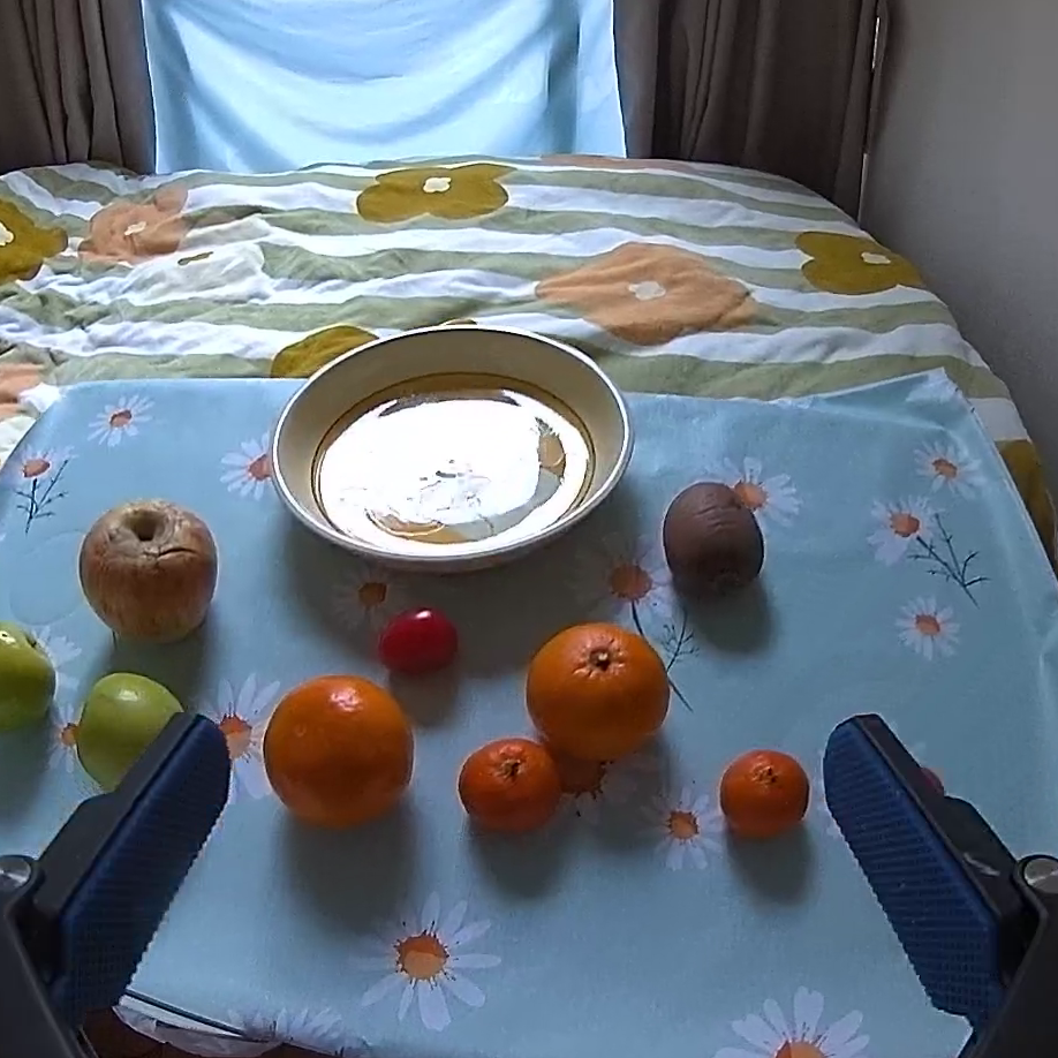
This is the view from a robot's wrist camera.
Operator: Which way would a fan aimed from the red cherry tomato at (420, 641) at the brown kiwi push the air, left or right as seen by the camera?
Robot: Right
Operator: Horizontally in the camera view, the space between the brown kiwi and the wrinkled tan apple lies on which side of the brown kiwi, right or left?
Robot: Left
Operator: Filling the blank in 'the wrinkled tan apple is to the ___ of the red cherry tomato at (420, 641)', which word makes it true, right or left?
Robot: Left
